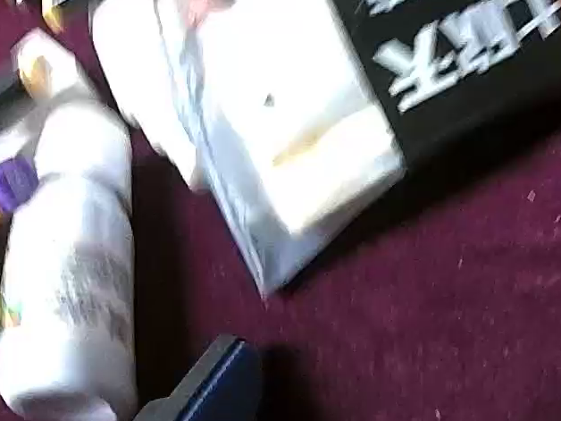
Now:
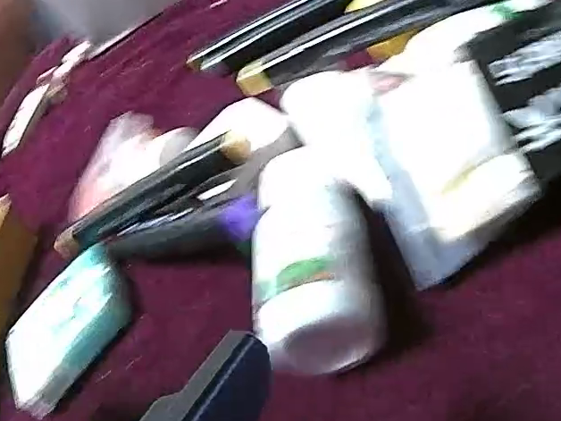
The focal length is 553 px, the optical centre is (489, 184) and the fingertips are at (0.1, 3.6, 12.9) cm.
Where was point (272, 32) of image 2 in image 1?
out of view
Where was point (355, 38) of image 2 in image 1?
out of view
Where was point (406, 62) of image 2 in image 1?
out of view
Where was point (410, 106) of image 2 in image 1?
[237, 39]
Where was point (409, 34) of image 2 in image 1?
out of view
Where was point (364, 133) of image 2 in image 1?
[175, 78]
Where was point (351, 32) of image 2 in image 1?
out of view
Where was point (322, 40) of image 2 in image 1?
out of view
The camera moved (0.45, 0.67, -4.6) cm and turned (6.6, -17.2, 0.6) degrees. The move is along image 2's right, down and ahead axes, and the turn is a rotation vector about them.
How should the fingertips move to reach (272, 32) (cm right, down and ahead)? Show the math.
Match in image 1: out of view, so can't triangulate
Depth by eye ≈ 30.8 cm
Right of the camera ≈ -13.2 cm
Down from the camera ≈ -9.2 cm
From the fingertips = (right, down, depth) - fingertips = (-13.2, -9.2, 30.8) - (0.1, 3.6, 12.9) = (-13.3, -12.8, 17.9) cm
Between the fingers? no
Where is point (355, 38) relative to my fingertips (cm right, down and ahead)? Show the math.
Match in image 1: out of view, so can't triangulate
Depth by eye ≈ 21.4 cm
Right of the camera ≈ -5.4 cm
Down from the camera ≈ -5.9 cm
From the fingertips = (right, down, depth) - fingertips = (-5.4, -5.9, 21.4) - (0.1, 3.6, 12.9) = (-5.5, -9.5, 8.5) cm
Between the fingers? no
